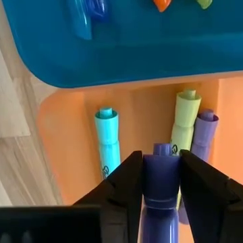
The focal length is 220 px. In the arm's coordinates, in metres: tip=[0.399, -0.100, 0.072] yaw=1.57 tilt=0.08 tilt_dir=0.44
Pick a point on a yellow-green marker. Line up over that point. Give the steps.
Yellow-green marker: at (185, 125)
Spot straight below the gripper: (164, 158)
Error right in the image ≈ 0.025 m
Error up in the image ≈ -0.012 m (measured parallel to the ground, though from here the point appears above the landing spot)
Image right, in the arm's axes = (cos(yaw), sin(yaw)) = (cos(1.57), sin(1.57)) = (0.001, 1.000)
Image up, in the arm's axes = (-sin(yaw), cos(yaw)) = (-1.000, 0.001)
Move = error right * image right + error up * image up = 0.025 * (0.001, 1.000) + (-0.012) * (-1.000, 0.001) = (0.012, 0.025) m
New position = tip + move = (0.399, -0.100) + (0.012, 0.025) = (0.411, -0.075) m
Length of the move = sqrt(0.012^2 + 0.025^2) = 0.028 m
Lined up already (within 0.02 m)? 0.028 >= 0.02, so no
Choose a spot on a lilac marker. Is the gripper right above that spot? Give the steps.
Lilac marker: at (205, 138)
Spot straight below the gripper: (164, 158)
Error right in the image ≈ 0.042 m
Error up in the image ≈ -0.024 m (measured parallel to the ground, though from here the point appears above the landing spot)
Image right, in the arm's axes = (cos(yaw), sin(yaw)) = (cos(1.57), sin(1.57)) = (0.001, 1.000)
Image up, in the arm's axes = (-sin(yaw), cos(yaw)) = (-1.000, 0.001)
Move = error right * image right + error up * image up = 0.042 * (0.001, 1.000) + (-0.024) * (-1.000, 0.001) = (0.024, 0.042) m
New position = tip + move = (0.399, -0.100) + (0.024, 0.042) = (0.423, -0.058) m
Length of the move = sqrt(0.024^2 + 0.042^2) = 0.048 m
Lined up (within 0.02 m)? 0.048 >= 0.02, so no
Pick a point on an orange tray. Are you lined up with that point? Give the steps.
Orange tray: at (239, 121)
Spot straight below the gripper: (164, 158)
Error right in the image ≈ 0.077 m
Error up in the image ≈ -0.018 m (measured parallel to the ground, though from here the point appears above the landing spot)
Image right, in the arm's axes = (cos(yaw), sin(yaw)) = (cos(1.57), sin(1.57)) = (0.001, 1.000)
Image up, in the arm's axes = (-sin(yaw), cos(yaw)) = (-1.000, 0.001)
Move = error right * image right + error up * image up = 0.077 * (0.001, 1.000) + (-0.018) * (-1.000, 0.001) = (0.018, 0.077) m
New position = tip + move = (0.399, -0.100) + (0.018, 0.077) = (0.417, -0.023) m
Length of the move = sqrt(0.018^2 + 0.077^2) = 0.079 m
Lined up (within 0.02 m)? 0.079 >= 0.02, so no
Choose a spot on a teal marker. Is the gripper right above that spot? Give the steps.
Teal marker: at (107, 141)
Spot straight below the gripper: (164, 158)
Error right in the image ≈ -0.037 m
Error up in the image ≈ -0.028 m (measured parallel to the ground, though from here the point appears above the landing spot)
Image right, in the arm's axes = (cos(yaw), sin(yaw)) = (cos(1.57), sin(1.57)) = (0.001, 1.000)
Image up, in the arm's axes = (-sin(yaw), cos(yaw)) = (-1.000, 0.001)
Move = error right * image right + error up * image up = -0.037 * (0.001, 1.000) + (-0.028) * (-1.000, 0.001) = (0.028, -0.037) m
New position = tip + move = (0.399, -0.100) + (0.028, -0.037) = (0.427, -0.137) m
Length of the move = sqrt(0.028^2 + (-0.037)^2) = 0.046 m
Lined up (within 0.02 m)? 0.046 >= 0.02, so no
